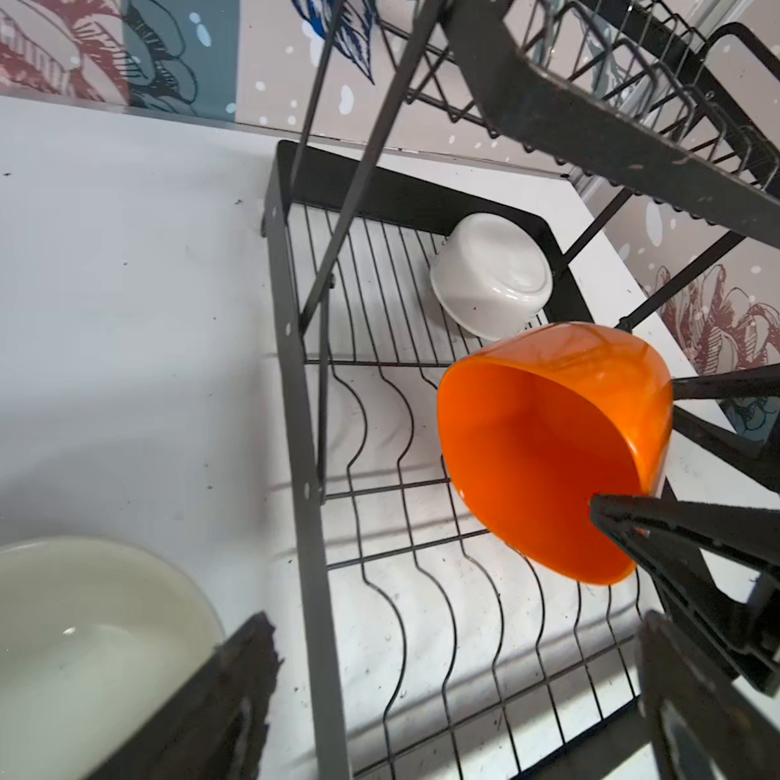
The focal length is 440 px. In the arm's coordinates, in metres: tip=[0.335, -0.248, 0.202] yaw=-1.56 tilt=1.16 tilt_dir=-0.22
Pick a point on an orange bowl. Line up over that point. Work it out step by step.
Orange bowl: pixel (574, 383)
Going straight down, the gripper lands at: (278, 691)
Gap right in the picture ≈ 0.057 m
Gap up in the picture ≈ 0.084 m
Picture right, in the arm's axes = (cos(yaw), sin(yaw)) = (cos(-1.56), sin(-1.56)) = (0.011, -1.000)
Picture up, in the arm's axes = (-sin(yaw), cos(yaw)) = (1.000, 0.011)
Move = gap right * picture right + gap up * picture up = 0.057 * (0.011, -1.000) + 0.084 * (1.000, 0.011) = (0.085, -0.056) m
Goal = tip + move = (0.335, -0.248) + (0.085, -0.056) = (0.420, -0.304) m
Length of the move = sqrt(0.085^2 + (-0.056)^2) = 0.102 m
Lined up already (within 0.02 m)? 0.102 >= 0.02, so no
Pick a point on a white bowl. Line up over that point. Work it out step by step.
White bowl: pixel (491, 269)
Going straight down, the gripper lands at: (278, 691)
Gap right in the picture ≈ 0.096 m
Gap up in the picture ≈ 0.272 m
Picture right, in the arm's axes = (cos(yaw), sin(yaw)) = (cos(-1.56), sin(-1.56)) = (0.011, -1.000)
Picture up, in the arm's axes = (-sin(yaw), cos(yaw)) = (1.000, 0.011)
Move = gap right * picture right + gap up * picture up = 0.096 * (0.011, -1.000) + 0.272 * (1.000, 0.011) = (0.273, -0.093) m
Goal = tip + move = (0.335, -0.248) + (0.273, -0.093) = (0.608, -0.341) m
Length of the move = sqrt(0.273^2 + (-0.093)^2) = 0.288 m
Lined up already (within 0.02 m)? 0.288 >= 0.02, so no
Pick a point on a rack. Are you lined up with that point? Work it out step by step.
Rack: pixel (500, 691)
Going straight down, the gripper lands at: (278, 691)
Gap right in the picture ≈ 0.132 m
Gap up in the picture ≈ 0.002 m
Picture right, in the arm's axes = (cos(yaw), sin(yaw)) = (cos(-1.56), sin(-1.56)) = (0.011, -1.000)
Picture up, in the arm's axes = (-sin(yaw), cos(yaw)) = (1.000, 0.011)
Move = gap right * picture right + gap up * picture up = 0.132 * (0.011, -1.000) + 0.002 * (1.000, 0.011) = (0.003, -0.132) m
Goal = tip + move = (0.335, -0.248) + (0.003, -0.132) = (0.338, -0.380) m
Length of the move = sqrt(0.003^2 + (-0.132)^2) = 0.132 m
Lined up (within 0.02 m)? 0.132 >= 0.02, so no
